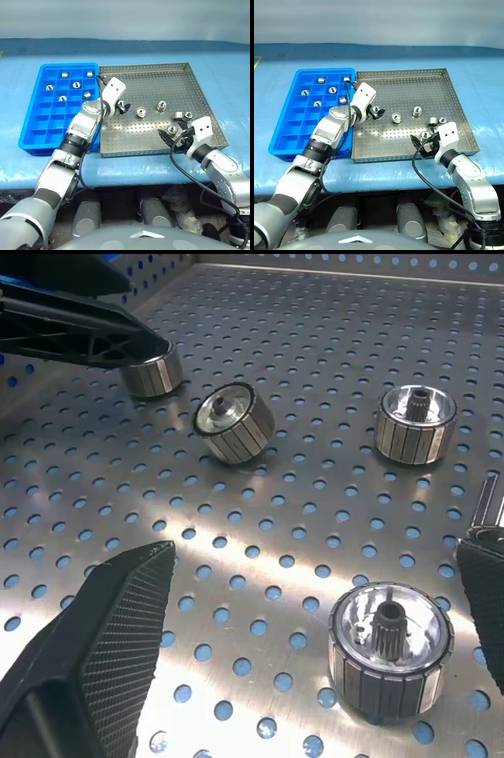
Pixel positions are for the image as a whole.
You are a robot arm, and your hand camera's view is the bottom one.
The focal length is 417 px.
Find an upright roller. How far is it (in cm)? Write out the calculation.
Pixel: (390, 648)
Edge pixels: (391, 582), (391, 721)
Size in pixels = 721 - 582 = 139 px
Actual size: about 4.3 cm
Depth = focal length * actual size / size in pixels = 417 * 4.3 / 139 = 12.9 cm
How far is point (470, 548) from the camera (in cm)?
9.7
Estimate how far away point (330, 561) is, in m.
0.184
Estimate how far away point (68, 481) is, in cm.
23.1
